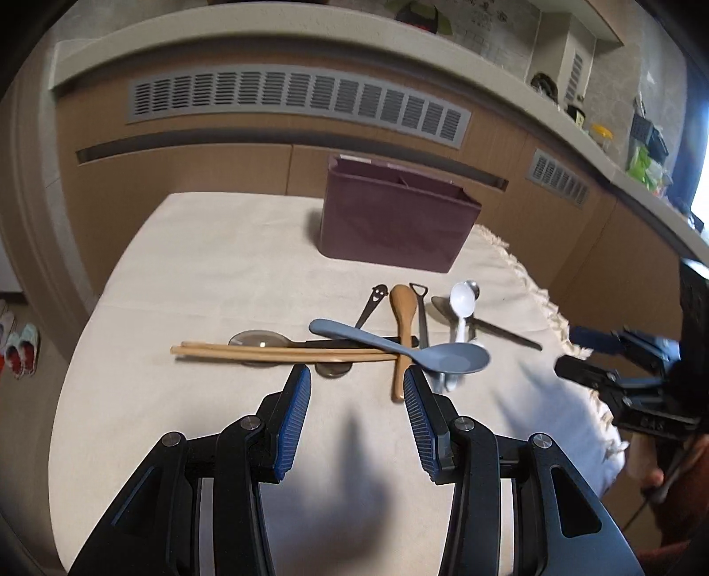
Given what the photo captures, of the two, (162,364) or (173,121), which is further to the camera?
(173,121)

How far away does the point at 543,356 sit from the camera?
27.2 centimetres

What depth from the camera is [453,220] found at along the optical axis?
295 mm

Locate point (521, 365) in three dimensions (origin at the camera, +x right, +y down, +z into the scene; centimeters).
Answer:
(18.3, 7.3, 25.5)

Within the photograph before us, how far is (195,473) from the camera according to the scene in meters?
0.060

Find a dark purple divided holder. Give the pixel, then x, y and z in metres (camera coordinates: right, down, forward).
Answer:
[394,221], at (0.043, -0.086, 0.292)

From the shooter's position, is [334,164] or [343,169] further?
[343,169]

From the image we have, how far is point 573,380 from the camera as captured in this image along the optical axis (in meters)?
0.145

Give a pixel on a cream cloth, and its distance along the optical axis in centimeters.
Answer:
(199, 275), 25.2 centimeters

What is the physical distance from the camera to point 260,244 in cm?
31.1

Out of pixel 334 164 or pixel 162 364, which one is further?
pixel 334 164

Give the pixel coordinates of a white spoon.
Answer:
[462,299]

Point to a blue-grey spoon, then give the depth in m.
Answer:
(447, 357), 0.217 m

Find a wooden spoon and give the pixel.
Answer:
[402,310]

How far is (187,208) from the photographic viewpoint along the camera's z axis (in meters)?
0.339

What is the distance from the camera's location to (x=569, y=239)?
2.065 ft

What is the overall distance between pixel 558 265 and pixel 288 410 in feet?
3.044

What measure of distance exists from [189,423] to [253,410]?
0.049m

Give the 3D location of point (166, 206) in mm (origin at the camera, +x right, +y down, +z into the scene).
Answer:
(-295, -145, 334)

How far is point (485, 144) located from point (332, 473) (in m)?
0.552

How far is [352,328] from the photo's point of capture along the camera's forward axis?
0.229m

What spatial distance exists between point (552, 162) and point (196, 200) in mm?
734
